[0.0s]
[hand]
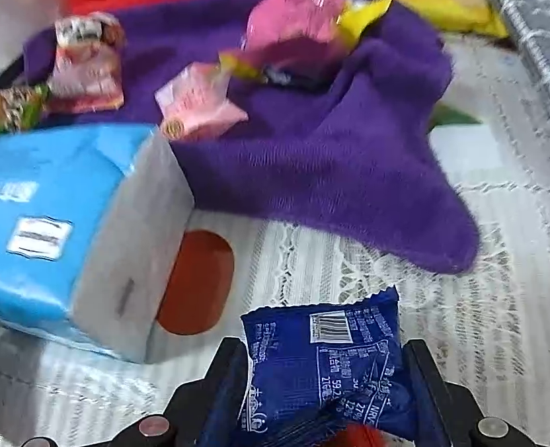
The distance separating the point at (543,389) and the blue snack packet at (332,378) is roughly 9 cm.
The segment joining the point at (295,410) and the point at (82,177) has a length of 11 cm.
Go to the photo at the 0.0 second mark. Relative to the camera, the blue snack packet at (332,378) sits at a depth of 10 cm.
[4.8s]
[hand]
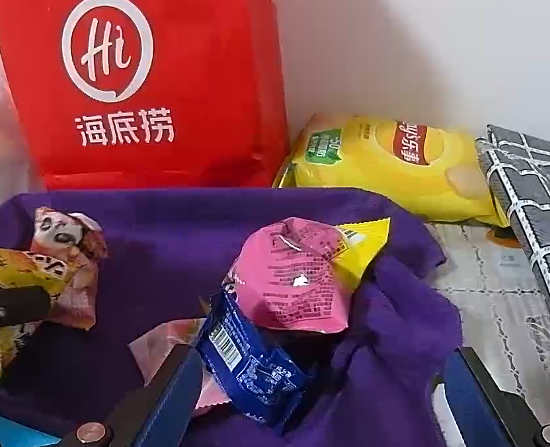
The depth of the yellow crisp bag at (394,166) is 31 cm.
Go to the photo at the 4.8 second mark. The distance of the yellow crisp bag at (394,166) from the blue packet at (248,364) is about 20 cm.
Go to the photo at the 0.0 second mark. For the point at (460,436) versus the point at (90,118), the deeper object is the point at (90,118).
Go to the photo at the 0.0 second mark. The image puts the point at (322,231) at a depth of 18 cm.
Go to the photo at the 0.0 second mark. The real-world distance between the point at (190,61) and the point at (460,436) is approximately 31 cm.
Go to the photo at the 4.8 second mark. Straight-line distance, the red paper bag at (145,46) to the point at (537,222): 29 cm.
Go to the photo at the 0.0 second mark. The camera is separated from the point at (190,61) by 30 cm.
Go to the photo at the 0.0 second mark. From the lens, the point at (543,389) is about 12 cm away.
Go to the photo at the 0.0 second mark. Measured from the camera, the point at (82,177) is 14 cm away.
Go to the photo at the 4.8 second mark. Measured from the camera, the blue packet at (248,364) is 17 cm away.
